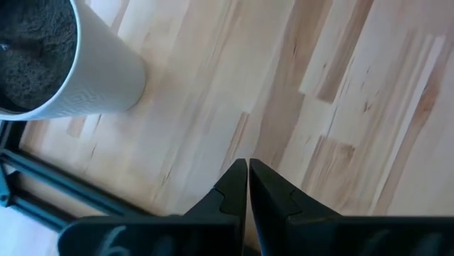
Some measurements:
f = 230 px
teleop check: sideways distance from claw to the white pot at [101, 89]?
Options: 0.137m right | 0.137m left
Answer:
0.137m left
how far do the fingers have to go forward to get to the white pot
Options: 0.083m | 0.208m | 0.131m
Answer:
0.131m
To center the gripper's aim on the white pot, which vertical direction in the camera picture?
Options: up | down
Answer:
up
